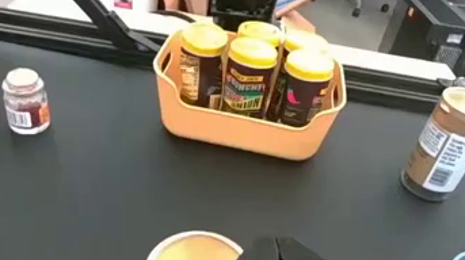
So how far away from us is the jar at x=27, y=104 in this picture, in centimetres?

44.0

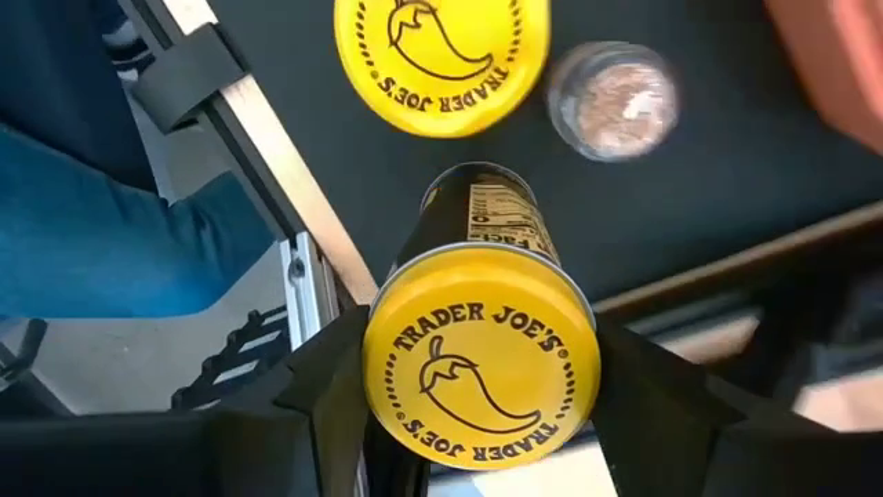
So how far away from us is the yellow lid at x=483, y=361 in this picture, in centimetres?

8.5

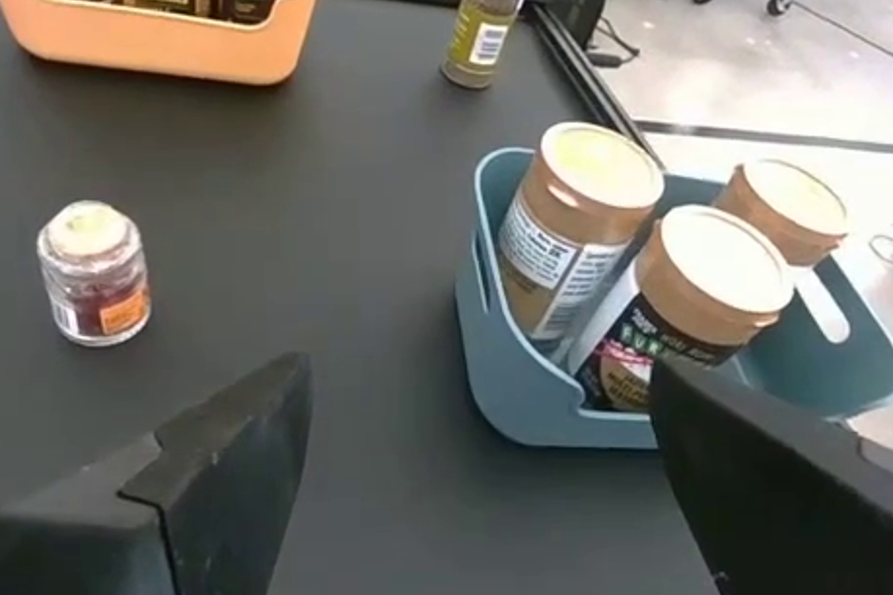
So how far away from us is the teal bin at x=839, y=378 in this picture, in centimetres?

31.8

